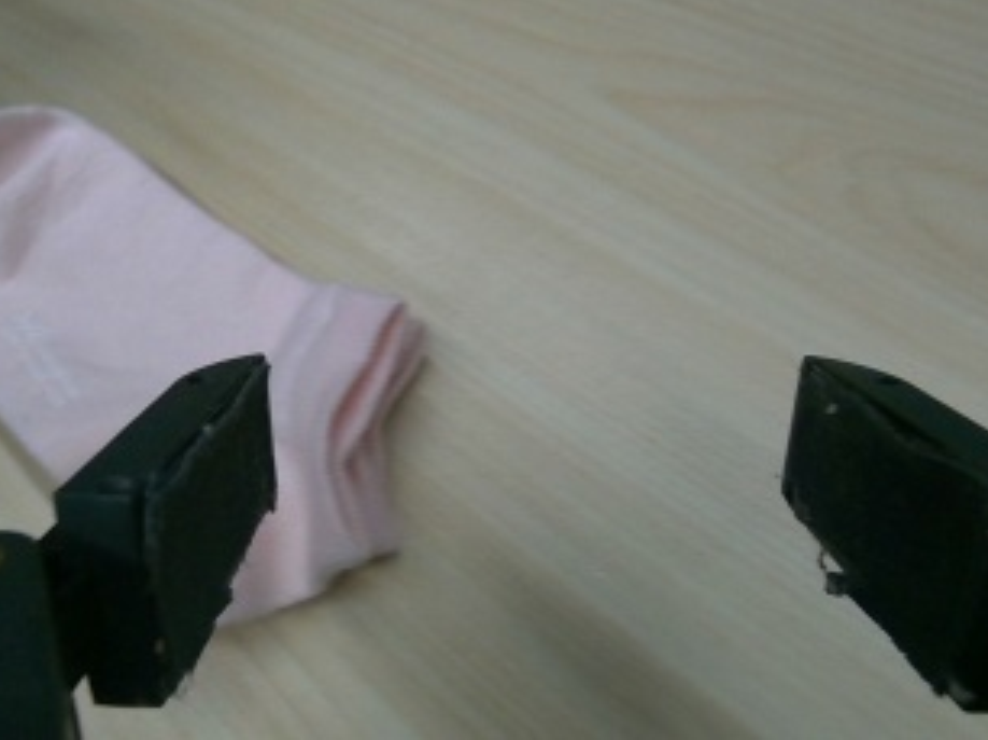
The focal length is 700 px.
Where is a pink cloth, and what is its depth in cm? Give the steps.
Location: (75, 285)
Edges: (43, 464), (235, 232)
Apparent size = √((235 − 43)² + (464 − 232)²) = 301 px
Real size ≈ 8.1 cm
Distance = focal length × real size / apparent size = 700 × 8.1 / 301 = 18.8 cm
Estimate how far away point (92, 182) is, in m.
0.220
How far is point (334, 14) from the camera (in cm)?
26.5
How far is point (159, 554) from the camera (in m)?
0.065
